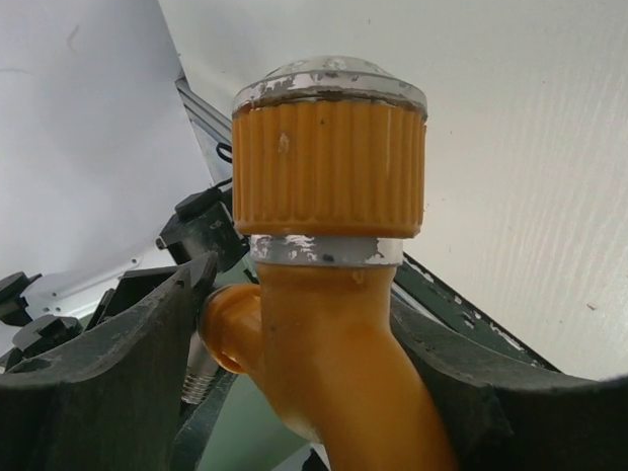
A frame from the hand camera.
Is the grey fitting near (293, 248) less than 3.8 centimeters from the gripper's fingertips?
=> no
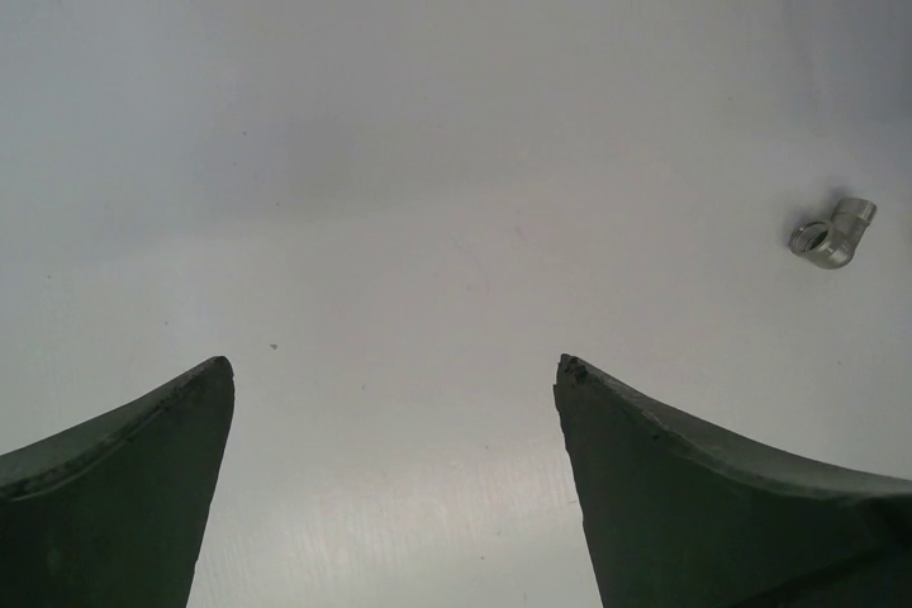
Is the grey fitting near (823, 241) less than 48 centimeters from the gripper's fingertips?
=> yes
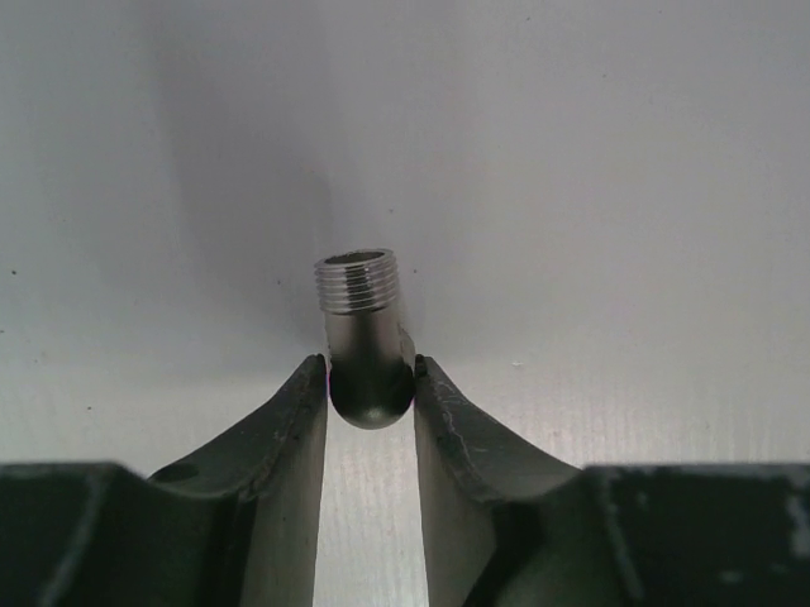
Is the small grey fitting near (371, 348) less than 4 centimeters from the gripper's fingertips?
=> yes
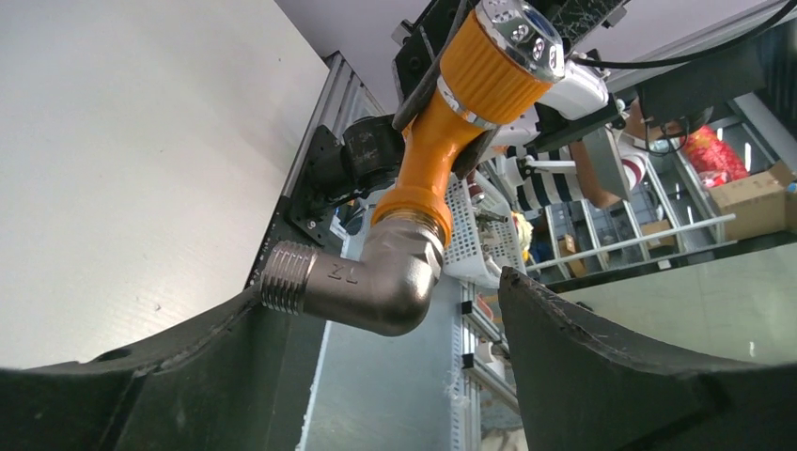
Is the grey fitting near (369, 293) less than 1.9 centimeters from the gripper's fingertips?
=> no
